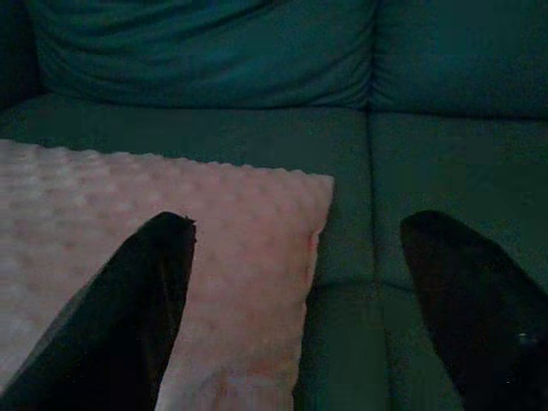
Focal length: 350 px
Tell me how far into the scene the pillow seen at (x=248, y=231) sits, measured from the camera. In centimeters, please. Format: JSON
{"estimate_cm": 20.8}
